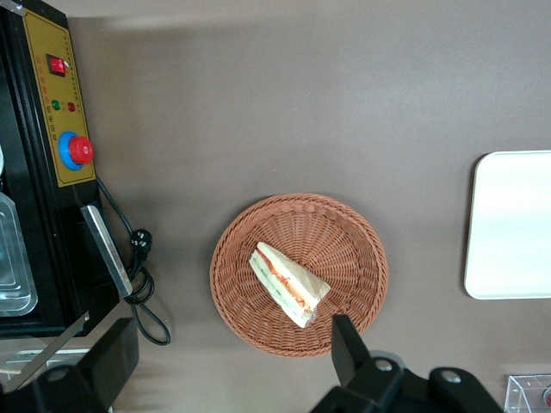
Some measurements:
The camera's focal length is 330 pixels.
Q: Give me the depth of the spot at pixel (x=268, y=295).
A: 24 in.
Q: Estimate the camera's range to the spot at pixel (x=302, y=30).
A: 20 in.
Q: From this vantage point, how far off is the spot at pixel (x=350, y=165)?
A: 22 in.
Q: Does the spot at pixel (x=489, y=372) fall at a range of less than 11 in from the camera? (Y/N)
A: N.
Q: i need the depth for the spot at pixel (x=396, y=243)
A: 23 in.
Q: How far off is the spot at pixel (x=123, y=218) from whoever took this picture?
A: 23 in.
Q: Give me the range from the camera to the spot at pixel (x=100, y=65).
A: 21 in.
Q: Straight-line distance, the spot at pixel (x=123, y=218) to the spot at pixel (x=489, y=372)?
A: 29 in.
